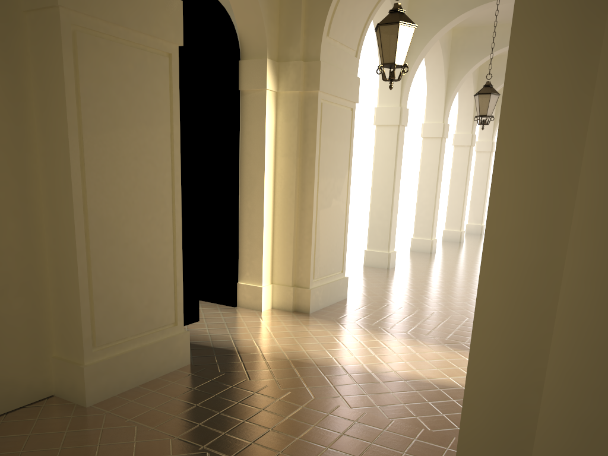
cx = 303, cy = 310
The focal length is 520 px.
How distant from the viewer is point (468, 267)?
1439 centimetres

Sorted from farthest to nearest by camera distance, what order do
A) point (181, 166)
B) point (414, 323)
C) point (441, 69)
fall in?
point (441, 69)
point (414, 323)
point (181, 166)

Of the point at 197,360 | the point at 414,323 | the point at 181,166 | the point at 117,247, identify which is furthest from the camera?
the point at 414,323

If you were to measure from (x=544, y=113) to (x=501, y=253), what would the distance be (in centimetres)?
76

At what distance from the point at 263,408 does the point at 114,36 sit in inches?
150

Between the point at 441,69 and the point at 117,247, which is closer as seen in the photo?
the point at 117,247

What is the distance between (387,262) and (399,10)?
821 centimetres

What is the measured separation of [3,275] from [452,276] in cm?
1040

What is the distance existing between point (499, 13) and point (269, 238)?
9980 mm

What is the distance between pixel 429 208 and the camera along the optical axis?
16589mm

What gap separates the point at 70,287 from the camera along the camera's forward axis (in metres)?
4.96

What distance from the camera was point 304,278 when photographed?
29.2 ft

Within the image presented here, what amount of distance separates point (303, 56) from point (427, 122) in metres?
9.08

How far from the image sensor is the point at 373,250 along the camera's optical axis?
541 inches

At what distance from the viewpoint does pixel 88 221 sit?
4.87 meters

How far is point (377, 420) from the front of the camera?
5135mm

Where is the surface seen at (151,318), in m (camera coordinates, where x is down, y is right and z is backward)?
(0.08, -1.69, -5.78)

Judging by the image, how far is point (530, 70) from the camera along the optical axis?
2.70m

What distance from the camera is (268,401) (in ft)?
17.9

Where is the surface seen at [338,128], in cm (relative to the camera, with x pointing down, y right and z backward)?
(-310, 58, -884)

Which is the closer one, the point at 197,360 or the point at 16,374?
the point at 16,374

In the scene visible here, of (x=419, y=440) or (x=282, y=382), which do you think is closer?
(x=419, y=440)

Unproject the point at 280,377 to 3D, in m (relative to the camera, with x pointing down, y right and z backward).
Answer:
(0.78, -0.27, -6.09)
